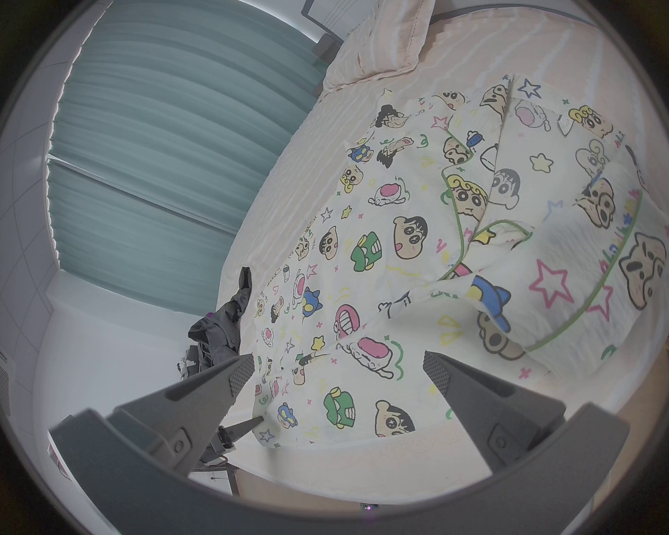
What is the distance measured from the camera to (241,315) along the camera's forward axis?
0.569 m

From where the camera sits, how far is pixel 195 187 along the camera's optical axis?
3.966ft

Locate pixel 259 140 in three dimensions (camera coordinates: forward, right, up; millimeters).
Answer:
(1158, -581, 993)

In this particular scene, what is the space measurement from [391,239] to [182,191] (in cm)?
179.4

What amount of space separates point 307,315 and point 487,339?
21.6 cm

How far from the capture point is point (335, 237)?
274 millimetres

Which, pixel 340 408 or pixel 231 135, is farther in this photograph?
pixel 231 135

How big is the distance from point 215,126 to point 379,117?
1.465 meters

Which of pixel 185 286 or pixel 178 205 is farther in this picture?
pixel 185 286

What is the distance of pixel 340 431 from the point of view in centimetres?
15.2

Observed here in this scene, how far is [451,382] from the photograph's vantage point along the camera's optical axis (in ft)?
0.204

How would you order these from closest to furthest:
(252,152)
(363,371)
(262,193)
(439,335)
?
1. (439,335)
2. (363,371)
3. (262,193)
4. (252,152)

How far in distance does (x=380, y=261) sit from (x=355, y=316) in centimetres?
6.7

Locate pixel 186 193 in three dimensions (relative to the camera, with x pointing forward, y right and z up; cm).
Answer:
(120.6, -126.9, 63.6)

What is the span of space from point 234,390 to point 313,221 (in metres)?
0.310

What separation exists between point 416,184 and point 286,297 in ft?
0.950

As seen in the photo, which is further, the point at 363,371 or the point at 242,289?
the point at 242,289

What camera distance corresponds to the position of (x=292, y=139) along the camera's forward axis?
0.948 meters

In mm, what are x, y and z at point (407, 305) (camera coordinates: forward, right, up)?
(145, 62, -32)

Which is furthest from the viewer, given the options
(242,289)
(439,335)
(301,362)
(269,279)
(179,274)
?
(179,274)

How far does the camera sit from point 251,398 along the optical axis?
35.0 centimetres

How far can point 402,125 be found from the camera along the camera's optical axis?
8.39 inches

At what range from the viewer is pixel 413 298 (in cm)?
14.3
